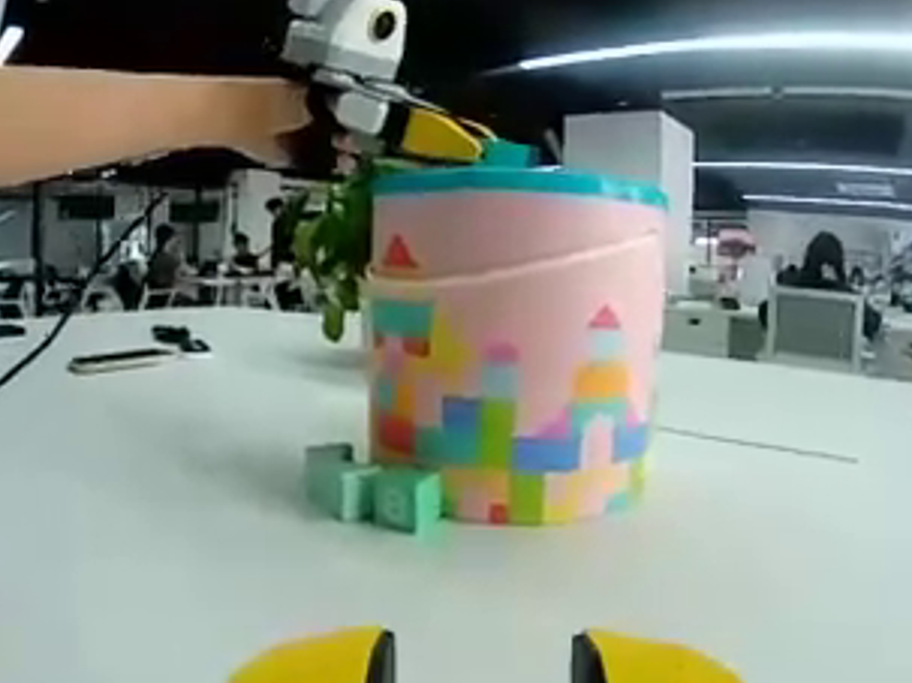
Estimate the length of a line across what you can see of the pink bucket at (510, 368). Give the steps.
Actual span ≈ 18.1 cm
Opposite edges: (367, 330), (658, 354)
Apparent span = √((658 - 367)² + (354 - 330)²) = 292 px
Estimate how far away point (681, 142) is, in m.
5.04
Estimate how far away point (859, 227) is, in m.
4.82
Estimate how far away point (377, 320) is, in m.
0.39
